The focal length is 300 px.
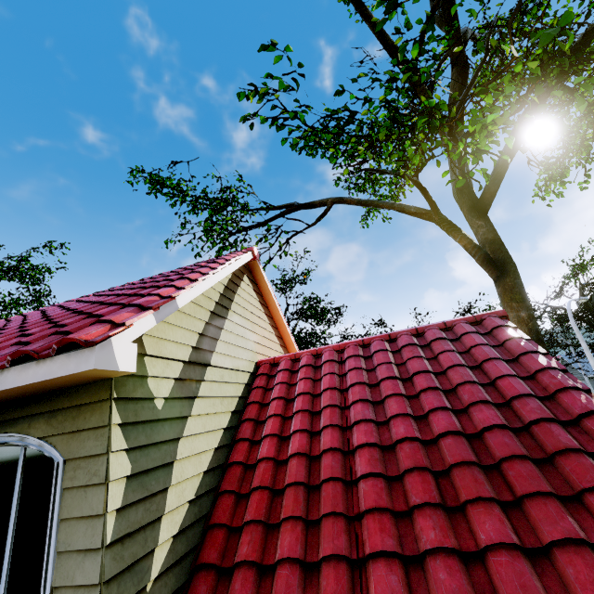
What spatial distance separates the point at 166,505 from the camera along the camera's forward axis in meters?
3.37

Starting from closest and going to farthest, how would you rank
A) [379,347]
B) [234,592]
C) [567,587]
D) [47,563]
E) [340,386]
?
[567,587], [47,563], [234,592], [340,386], [379,347]

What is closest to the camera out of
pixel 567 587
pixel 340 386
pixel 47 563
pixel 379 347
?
pixel 567 587

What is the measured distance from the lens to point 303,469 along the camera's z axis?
4.12 metres

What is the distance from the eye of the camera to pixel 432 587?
271 centimetres

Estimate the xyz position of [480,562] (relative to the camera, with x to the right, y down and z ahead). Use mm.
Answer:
(1725, 2502, 2795)

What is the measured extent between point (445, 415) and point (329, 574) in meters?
2.42

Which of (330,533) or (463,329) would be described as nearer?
(330,533)

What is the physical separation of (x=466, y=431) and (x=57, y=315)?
6495mm

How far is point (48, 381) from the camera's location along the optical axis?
281 cm

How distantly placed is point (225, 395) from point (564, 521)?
14.8 ft

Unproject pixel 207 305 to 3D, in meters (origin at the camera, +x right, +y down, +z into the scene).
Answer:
(-1.61, 0.16, 5.34)

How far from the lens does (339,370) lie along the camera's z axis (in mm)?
5875

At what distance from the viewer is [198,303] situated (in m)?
5.05

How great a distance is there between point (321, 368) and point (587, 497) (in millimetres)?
4024

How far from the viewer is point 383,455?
13.2 ft

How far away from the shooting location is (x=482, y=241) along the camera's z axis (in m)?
12.1

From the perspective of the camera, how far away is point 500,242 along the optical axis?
11.7m

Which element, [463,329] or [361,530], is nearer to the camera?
[361,530]

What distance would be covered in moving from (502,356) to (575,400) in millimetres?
1172

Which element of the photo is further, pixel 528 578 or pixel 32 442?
pixel 32 442

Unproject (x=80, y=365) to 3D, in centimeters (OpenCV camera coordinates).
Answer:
(-194, 61, 265)

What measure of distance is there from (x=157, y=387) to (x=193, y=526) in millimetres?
1801
